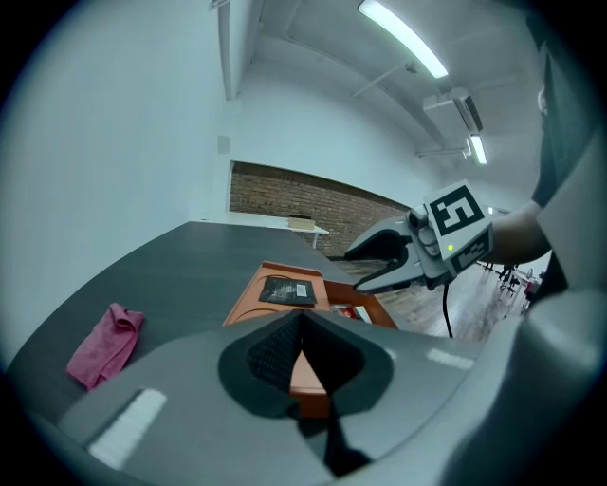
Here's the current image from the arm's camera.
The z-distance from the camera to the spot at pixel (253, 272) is 16 inches.
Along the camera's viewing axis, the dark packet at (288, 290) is 9 inches out.
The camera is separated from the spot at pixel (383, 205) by 103 inches.
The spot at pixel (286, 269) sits 12 inches from the camera.
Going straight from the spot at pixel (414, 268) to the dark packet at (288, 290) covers 7 inches.
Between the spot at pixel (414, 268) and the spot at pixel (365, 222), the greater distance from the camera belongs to the spot at pixel (365, 222).
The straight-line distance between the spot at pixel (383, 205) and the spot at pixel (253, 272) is 117 inches.
